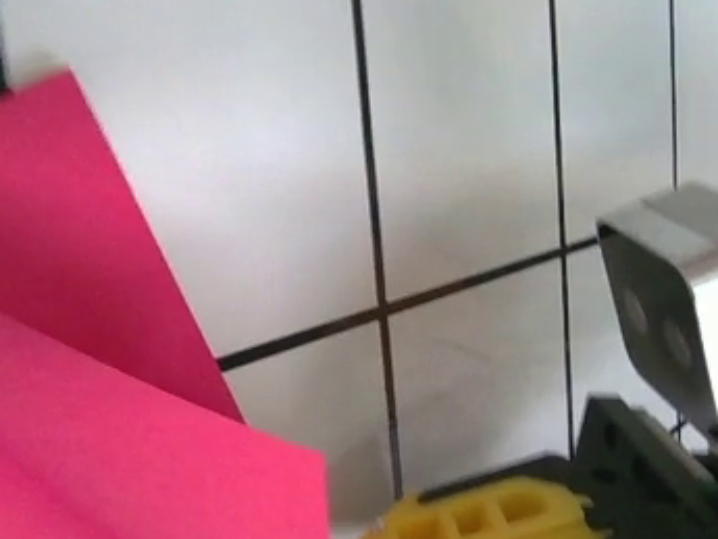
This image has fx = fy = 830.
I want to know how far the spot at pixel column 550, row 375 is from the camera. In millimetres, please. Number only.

301

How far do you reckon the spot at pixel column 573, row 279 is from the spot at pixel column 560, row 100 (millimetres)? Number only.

65

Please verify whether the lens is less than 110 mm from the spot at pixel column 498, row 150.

no

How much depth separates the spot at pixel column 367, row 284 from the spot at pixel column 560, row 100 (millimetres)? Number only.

71

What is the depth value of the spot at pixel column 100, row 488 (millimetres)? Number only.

149

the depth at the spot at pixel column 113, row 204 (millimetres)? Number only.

166

